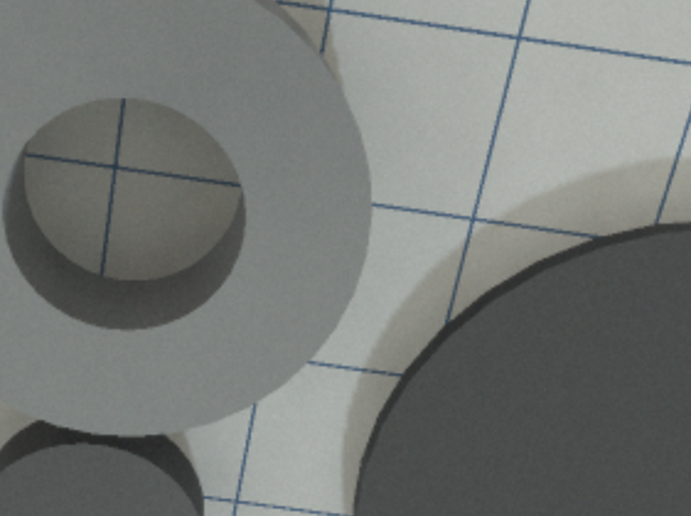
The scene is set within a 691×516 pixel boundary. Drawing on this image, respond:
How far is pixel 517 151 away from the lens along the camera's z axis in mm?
173

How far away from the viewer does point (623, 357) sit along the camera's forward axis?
0.181 metres

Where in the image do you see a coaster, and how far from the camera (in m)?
[665, 492], 0.190 m

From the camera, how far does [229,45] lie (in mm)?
143

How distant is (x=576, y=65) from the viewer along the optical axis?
0.169 meters

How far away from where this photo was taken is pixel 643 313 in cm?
17.9
